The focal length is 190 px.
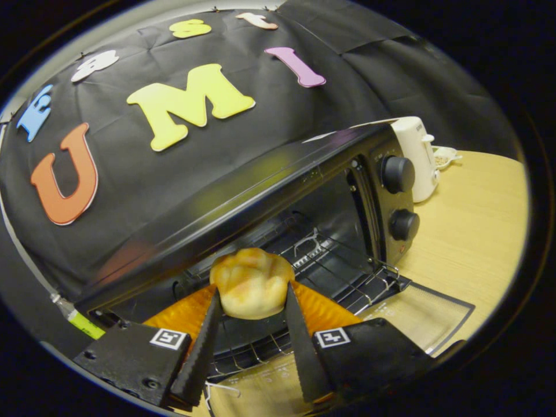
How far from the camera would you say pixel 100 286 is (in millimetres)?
63

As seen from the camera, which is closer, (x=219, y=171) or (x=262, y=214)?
(x=262, y=214)

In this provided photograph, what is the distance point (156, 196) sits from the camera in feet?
1.330

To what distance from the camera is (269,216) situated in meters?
0.090

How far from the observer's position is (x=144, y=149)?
39.0 centimetres

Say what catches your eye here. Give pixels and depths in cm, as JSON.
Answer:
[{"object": "round bun", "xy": [251, 282], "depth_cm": 11.9}, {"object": "open toaster oven", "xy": [283, 191], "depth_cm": 9.4}]

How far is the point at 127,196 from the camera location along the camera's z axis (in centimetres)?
37.3

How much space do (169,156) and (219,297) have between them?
44.9cm

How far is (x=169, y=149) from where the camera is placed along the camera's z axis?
0.417m

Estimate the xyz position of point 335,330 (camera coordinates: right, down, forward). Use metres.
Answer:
(0.028, 0.061, 0.064)

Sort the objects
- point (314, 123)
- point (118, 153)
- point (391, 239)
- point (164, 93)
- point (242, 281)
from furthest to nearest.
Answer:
point (314, 123) > point (164, 93) > point (118, 153) > point (391, 239) > point (242, 281)

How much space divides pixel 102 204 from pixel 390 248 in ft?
1.991

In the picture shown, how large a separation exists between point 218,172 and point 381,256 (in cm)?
42.4

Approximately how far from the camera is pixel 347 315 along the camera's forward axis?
84mm

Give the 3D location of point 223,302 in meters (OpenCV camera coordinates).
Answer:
(-0.036, 0.075, 0.113)

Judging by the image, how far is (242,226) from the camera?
0.086 meters

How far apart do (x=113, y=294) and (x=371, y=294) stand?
223 mm

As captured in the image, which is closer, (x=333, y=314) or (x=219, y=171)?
(x=333, y=314)
